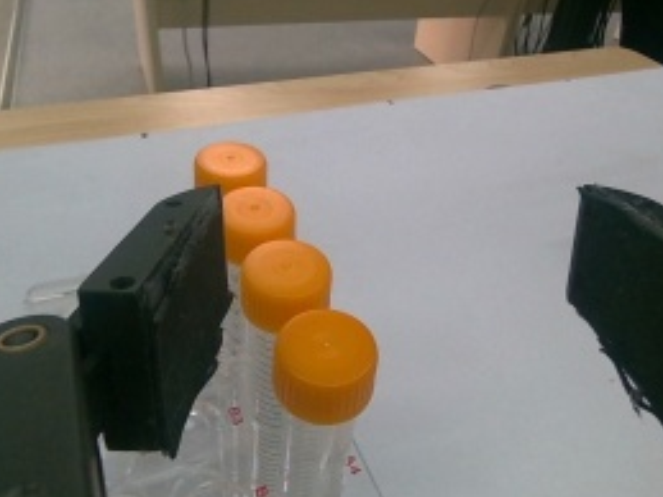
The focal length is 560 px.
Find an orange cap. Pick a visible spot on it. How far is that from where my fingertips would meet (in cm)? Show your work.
Where the fingertips would meet: pixel (392, 225), depth ≈ 11.2 cm
Orange cap: pixel (326, 344), depth ≈ 10.9 cm
Ahead = object depth − fingertip depth = 10.9 − 11.2 = -0.3 cm
Right of the fingertips ≈ -1.3 cm
Down from the fingertips ≈ 2.3 cm
Total distance = √(ahead² + right² + down²) = √((-0.3)² + (-1.3)² + 2.3²) = 2.7 cm
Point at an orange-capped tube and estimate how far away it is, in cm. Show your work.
Pixel: (231, 162)
Edges: (195, 167), (264, 167)
Size in pixels = 264 − 195 = 69 px
Actual size ≈ 1.9 cm
Distance = focal length × actual size ÷ size in pixels = 560 × 1.9 ÷ 69 = 15.4 cm
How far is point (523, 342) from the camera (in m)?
0.274
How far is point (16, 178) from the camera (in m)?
0.340
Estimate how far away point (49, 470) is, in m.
0.048
